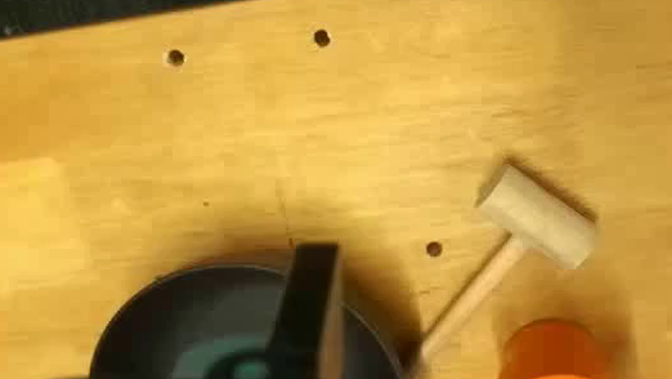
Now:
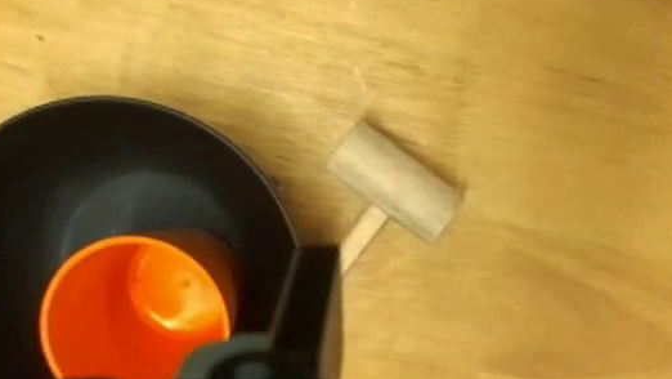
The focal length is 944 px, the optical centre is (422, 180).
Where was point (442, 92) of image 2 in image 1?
[549, 122]
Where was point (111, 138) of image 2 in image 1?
hidden
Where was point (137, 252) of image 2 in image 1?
hidden
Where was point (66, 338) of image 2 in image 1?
out of view
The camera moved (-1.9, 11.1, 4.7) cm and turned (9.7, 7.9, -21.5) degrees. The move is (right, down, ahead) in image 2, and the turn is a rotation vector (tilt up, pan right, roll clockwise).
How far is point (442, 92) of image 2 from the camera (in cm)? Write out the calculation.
Match in image 1: (549, 122)
Lens distortion: small
With the camera's turn undone = (549, 122) rotated by (-9.7, -7.9, 21.5) degrees = (404, 305)
Shift in y = 305 - 92 = 213 px
Pixels from centre = 305 - 180 = 125 px
Depth = (focal length * move down - pixels from centre * move ahead) / shift = (944 * 11.1 - 125 * 4.7) / 213 = (10478.4 - 587.5) / 213 = 9890.9 / 213 = 46.4 cm
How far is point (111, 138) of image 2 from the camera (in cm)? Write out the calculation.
Match in image 1: hidden, so can't triangulate
Depth by eye ≈ 45.0 cm
